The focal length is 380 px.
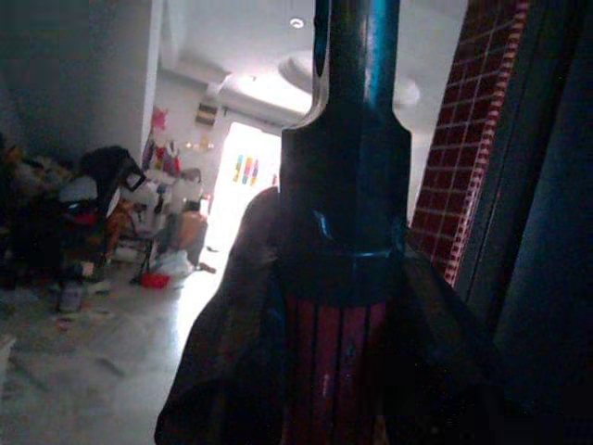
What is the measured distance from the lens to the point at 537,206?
0.726 m

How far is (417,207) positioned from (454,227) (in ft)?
0.458

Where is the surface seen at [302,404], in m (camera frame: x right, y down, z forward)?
(0.000, 0.035, 0.072)

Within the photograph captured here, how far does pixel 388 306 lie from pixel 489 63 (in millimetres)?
884

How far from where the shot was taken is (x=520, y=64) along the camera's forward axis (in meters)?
0.746

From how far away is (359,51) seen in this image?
0.063 meters

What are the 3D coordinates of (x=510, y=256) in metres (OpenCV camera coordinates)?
(0.410, 0.067, 0.738)

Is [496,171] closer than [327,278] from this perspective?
No

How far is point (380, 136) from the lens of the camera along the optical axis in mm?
62

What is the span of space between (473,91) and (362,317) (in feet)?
2.869

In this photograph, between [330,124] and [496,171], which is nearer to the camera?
[330,124]

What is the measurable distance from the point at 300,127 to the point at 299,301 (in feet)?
0.100

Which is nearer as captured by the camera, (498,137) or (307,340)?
(307,340)

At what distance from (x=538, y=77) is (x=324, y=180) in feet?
2.862

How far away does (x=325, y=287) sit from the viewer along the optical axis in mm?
65

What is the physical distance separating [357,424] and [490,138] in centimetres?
78.2

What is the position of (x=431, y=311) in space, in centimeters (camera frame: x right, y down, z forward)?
(2.3, 1.5, 6.5)

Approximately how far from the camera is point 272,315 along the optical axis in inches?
2.44

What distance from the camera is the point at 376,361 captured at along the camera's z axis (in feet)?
0.231

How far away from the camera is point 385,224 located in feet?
0.211

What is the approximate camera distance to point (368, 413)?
73 mm
